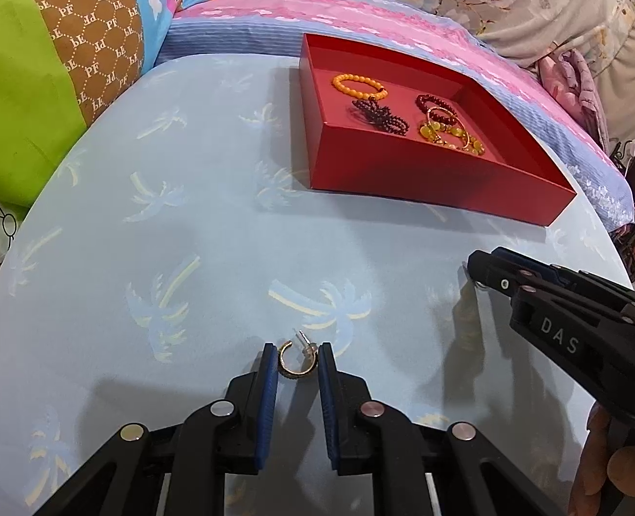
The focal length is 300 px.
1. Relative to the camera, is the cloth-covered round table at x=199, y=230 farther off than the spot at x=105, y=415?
Yep.
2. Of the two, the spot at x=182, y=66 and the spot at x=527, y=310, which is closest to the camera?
The spot at x=527, y=310.
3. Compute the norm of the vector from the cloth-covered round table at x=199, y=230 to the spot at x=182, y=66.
~28.8cm.
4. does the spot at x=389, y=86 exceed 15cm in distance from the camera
Yep.
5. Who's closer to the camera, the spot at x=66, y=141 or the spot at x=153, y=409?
The spot at x=153, y=409.
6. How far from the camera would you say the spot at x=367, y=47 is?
~30.2cm.
